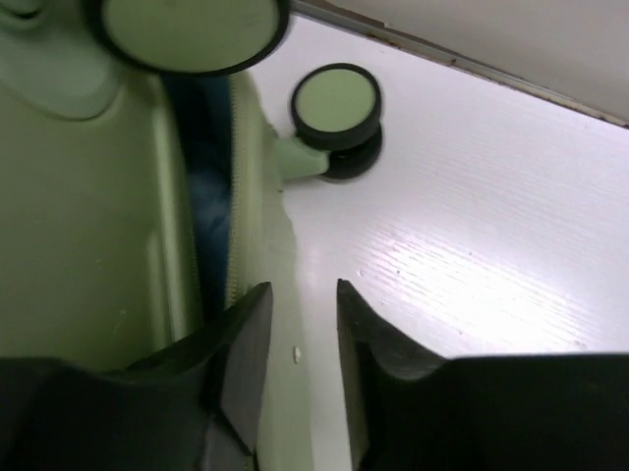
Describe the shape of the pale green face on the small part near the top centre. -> It is round, like a flat disc.
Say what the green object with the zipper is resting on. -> The green object is resting on a shiny white surface.
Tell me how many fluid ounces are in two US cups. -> Two US cups hold 16 US fluid ounces.
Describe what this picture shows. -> A dark two-fingered gripper is held over a partly unzipped green case with round, black-rimmed wheels, on a white surface.
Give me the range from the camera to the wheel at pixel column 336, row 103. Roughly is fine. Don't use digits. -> Nine inches.
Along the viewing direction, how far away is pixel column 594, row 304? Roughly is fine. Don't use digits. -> Ten inches.
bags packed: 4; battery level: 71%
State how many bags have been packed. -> 4 bags
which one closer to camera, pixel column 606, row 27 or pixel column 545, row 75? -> Pixel column 606, row 27.
